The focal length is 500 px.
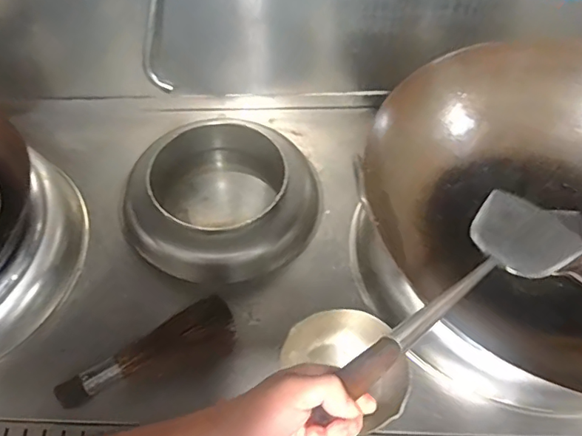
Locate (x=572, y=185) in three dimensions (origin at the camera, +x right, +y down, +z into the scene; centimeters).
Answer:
(48.8, -5.3, 96.6)

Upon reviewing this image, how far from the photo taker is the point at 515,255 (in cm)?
68.0

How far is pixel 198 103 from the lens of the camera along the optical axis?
1.175 meters

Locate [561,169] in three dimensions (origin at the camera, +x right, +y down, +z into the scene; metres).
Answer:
(0.467, -0.080, 0.963)

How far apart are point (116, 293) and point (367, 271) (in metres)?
0.453

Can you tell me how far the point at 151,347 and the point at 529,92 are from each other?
0.761 m

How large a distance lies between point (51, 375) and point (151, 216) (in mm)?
328

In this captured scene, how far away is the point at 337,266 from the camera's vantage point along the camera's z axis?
918 mm

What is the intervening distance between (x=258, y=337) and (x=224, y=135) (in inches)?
16.64

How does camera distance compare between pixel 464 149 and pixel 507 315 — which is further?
pixel 464 149

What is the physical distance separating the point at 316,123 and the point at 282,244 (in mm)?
309

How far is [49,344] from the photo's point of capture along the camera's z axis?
0.810 metres

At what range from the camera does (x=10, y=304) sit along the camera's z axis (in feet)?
2.550

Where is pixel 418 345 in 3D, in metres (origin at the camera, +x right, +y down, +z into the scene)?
(0.205, 0.214, 0.850)

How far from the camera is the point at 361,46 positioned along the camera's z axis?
41.63 inches

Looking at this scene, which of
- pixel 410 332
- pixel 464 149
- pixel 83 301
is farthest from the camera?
pixel 464 149

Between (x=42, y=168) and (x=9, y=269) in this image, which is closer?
(x=9, y=269)

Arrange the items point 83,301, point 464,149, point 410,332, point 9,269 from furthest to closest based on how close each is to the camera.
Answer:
point 464,149, point 83,301, point 9,269, point 410,332

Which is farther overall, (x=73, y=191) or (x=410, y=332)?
(x=73, y=191)

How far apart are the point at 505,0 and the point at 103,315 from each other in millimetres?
927

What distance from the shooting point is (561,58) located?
90.0 cm

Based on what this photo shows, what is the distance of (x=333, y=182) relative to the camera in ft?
3.318

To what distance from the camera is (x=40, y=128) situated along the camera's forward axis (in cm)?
106.0
